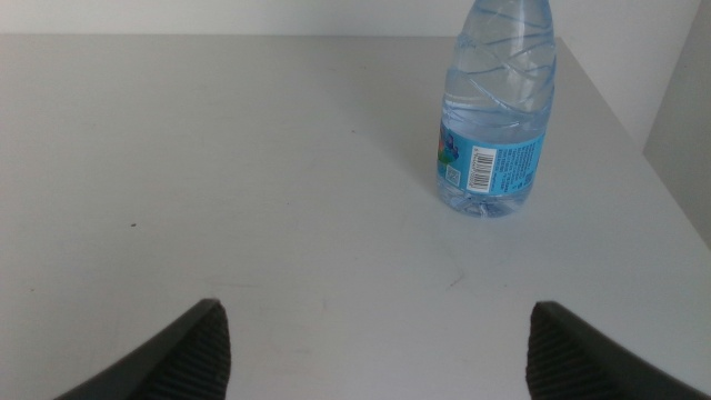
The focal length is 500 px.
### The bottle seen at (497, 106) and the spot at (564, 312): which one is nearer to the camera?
Looks like the spot at (564, 312).

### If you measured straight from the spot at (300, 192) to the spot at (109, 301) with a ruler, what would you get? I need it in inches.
My estimate is 5.6 inches.

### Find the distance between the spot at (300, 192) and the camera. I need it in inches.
Close to 14.5 inches.

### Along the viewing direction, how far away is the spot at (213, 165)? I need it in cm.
Its depth is about 39.6 centimeters.

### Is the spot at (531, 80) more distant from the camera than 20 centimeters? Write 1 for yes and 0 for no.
1

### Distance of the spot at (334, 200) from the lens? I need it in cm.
That's 36.3 centimeters.

